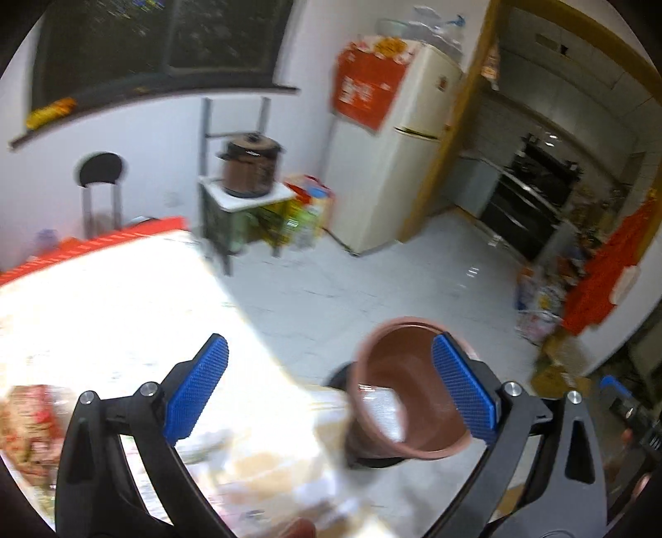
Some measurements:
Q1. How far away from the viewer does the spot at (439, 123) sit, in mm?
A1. around 1239 millimetres

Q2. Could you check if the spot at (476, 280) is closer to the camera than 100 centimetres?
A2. nope

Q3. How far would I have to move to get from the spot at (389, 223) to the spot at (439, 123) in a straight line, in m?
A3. around 0.742 metres

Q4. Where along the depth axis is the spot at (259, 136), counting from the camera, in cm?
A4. around 103.1 centimetres

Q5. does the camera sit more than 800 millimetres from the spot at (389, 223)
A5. yep

